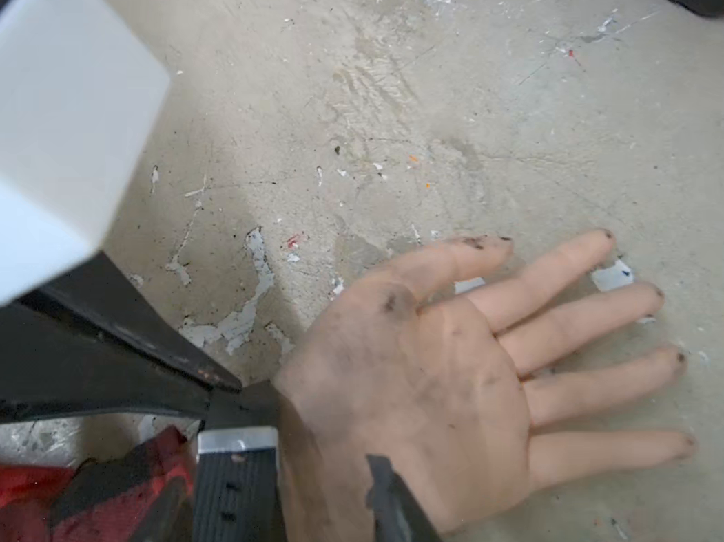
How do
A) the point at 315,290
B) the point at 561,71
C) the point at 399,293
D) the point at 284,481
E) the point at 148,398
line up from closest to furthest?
1. the point at 148,398
2. the point at 284,481
3. the point at 399,293
4. the point at 315,290
5. the point at 561,71

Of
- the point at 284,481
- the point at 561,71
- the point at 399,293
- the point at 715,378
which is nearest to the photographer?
the point at 284,481

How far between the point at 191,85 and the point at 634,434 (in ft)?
0.858

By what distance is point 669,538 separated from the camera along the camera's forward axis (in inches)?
8.66

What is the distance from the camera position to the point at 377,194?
25.2 centimetres

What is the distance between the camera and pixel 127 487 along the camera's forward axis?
13.3 cm

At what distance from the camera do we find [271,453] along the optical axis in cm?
12.8

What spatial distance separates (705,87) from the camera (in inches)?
12.44

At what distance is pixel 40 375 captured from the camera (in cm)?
9.7

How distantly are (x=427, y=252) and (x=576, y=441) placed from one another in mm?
84

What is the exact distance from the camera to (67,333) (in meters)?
0.103

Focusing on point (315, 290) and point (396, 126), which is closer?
point (315, 290)

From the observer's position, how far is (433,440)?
0.166 metres

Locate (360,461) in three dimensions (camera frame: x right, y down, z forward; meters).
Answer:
(-0.002, 0.055, 0.152)

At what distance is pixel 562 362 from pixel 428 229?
0.083 m

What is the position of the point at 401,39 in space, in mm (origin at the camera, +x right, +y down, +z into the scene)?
(23, -137, 294)

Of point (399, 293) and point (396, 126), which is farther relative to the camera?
point (396, 126)

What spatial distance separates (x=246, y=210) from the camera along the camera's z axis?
23.6cm

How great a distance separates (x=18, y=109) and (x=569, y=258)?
210mm

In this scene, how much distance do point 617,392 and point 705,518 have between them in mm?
68

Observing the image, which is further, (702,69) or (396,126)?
(702,69)

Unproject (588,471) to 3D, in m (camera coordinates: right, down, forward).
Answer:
(0.079, 0.067, 0.193)

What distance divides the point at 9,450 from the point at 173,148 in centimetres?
15.6
